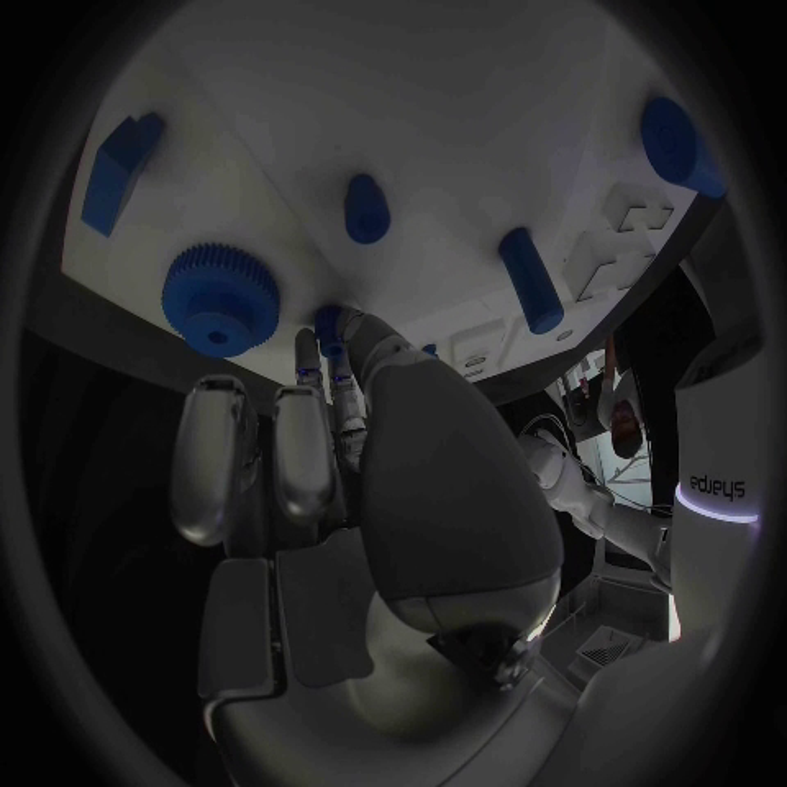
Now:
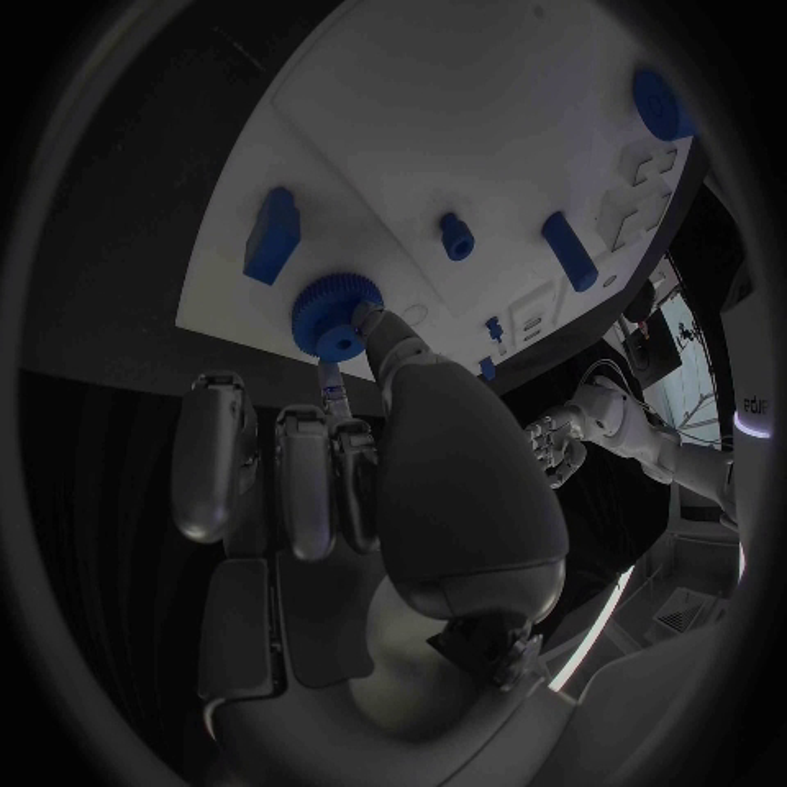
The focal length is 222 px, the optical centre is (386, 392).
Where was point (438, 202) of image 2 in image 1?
[347, 157]
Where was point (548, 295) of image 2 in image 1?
[497, 334]
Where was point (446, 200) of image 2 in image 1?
[360, 157]
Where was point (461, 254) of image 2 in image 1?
[369, 235]
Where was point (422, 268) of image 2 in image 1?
[325, 254]
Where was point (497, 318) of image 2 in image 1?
[435, 347]
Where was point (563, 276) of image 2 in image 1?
[517, 313]
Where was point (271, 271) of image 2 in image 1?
[103, 221]
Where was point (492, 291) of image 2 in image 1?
[426, 310]
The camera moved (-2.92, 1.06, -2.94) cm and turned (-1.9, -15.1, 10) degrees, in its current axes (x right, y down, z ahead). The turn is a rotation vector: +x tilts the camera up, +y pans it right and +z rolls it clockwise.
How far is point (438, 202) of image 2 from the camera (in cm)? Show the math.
Same point in image 1: (347, 157)
Lens distortion: too large to triangulate
Estimated depth ≈ 8.0 cm
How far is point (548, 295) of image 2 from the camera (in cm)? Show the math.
Same point in image 1: (497, 334)
Lens distortion: too large to triangulate
Estimated depth ≈ 17.6 cm
